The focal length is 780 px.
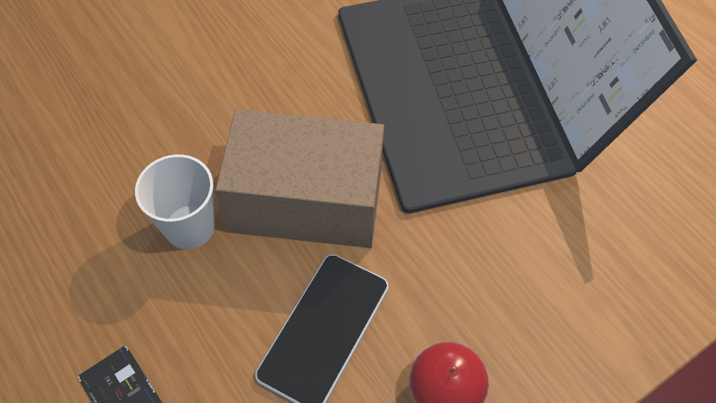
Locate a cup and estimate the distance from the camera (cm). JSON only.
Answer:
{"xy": [177, 198], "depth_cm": 84.0}

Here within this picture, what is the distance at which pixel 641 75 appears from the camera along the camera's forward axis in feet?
2.577

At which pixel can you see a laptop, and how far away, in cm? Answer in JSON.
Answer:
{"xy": [506, 86], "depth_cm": 92.7}

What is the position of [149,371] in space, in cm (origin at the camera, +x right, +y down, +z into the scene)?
(-20.5, 16.7, 76.9)

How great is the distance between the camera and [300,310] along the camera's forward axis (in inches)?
31.18

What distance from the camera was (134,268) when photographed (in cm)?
82.3

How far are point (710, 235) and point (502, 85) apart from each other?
0.285m

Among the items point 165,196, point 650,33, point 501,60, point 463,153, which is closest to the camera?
point 650,33

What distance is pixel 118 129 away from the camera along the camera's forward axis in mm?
909

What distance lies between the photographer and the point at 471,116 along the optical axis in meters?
0.905

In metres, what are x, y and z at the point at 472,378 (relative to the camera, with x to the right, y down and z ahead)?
(0.103, 0.159, 0.702)

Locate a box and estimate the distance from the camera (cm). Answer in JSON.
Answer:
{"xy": [301, 177], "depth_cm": 77.1}

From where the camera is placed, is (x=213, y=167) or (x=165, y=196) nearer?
(x=165, y=196)

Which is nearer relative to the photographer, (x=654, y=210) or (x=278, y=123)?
(x=278, y=123)

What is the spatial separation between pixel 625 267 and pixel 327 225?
0.318 meters

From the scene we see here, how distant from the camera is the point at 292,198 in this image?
0.761 metres

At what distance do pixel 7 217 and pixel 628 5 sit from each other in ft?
2.276

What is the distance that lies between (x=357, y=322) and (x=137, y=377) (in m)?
0.222

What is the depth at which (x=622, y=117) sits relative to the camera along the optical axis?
80.9cm

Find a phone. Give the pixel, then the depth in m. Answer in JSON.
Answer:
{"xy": [322, 332], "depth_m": 0.781}

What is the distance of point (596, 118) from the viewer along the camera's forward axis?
0.842m
